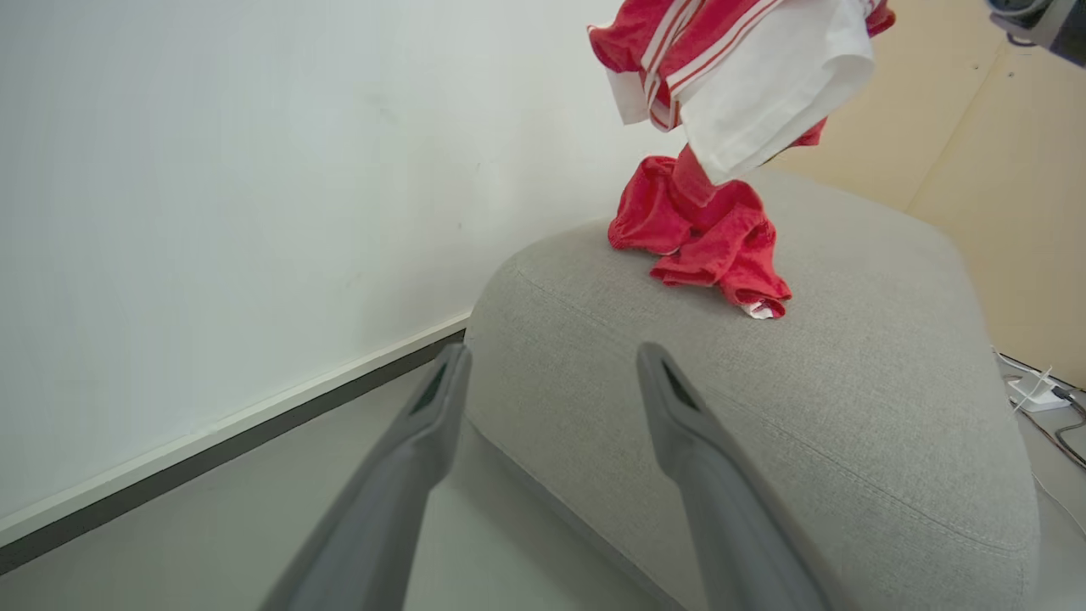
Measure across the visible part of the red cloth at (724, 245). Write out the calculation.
True span ~ 19.4 cm
Opposite edges: (628, 185), (785, 283)
Apparent span = sqrt((785 - 628)**2 + (283 - 185)**2) = 185 px
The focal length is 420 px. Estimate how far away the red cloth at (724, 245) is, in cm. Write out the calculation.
Depth = focal length * true span / apparent span = 420 * 19.4 / 185 = 44.0 cm
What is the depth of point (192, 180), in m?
0.38
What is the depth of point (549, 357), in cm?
42.0
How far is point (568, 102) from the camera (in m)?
0.74
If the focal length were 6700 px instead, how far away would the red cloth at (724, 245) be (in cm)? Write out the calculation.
Depth = focal length * true span / apparent span = 6700 * 19.4 / 185 = 702.6 cm
